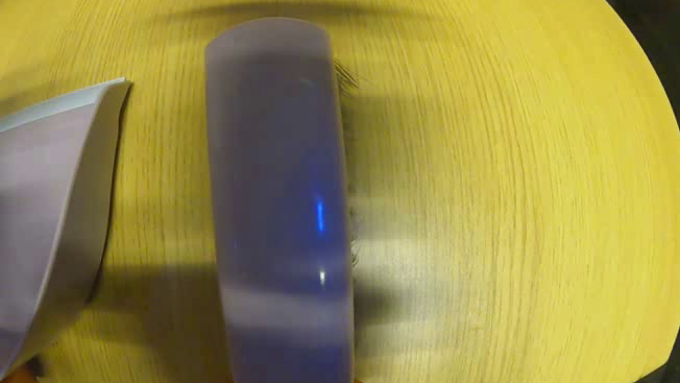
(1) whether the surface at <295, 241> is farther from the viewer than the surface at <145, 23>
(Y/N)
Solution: N
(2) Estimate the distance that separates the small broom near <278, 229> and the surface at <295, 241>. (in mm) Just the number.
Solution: 6
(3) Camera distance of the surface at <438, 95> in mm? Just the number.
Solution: 138
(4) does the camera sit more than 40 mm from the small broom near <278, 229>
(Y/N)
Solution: Y
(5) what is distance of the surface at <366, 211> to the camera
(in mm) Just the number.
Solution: 130
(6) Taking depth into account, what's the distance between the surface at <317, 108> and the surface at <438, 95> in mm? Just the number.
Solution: 73
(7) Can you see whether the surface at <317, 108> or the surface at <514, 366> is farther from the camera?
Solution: surface at <514, 366>
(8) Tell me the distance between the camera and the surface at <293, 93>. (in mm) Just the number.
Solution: 87
